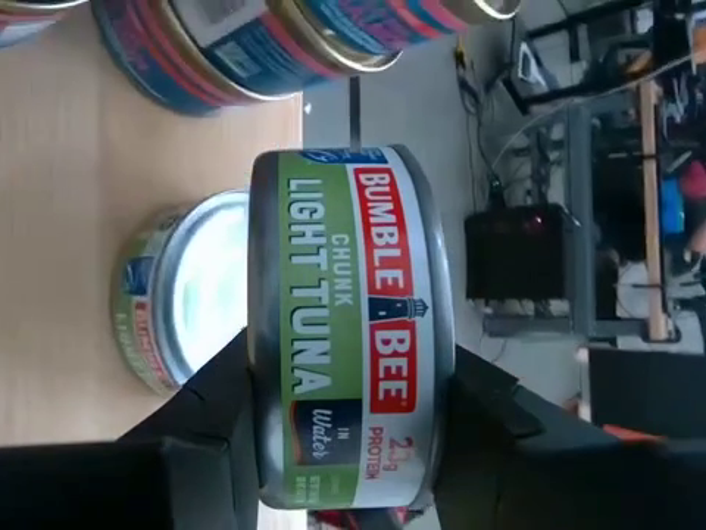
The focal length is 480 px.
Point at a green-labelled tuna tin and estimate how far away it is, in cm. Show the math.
Location: (346, 295)
Edges: (247, 329), (450, 325)
Size in pixels = √((450 - 247)² + (329 - 325)²) = 203 px
Physical size ≈ 3.4 cm
Depth = focal length · physical size / size in pixels = 480 · 3.4 / 203 = 8.0 cm
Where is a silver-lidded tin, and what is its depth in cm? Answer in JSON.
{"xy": [181, 318], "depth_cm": 16.2}
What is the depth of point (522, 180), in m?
2.768
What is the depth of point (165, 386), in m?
0.176
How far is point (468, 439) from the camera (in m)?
0.072
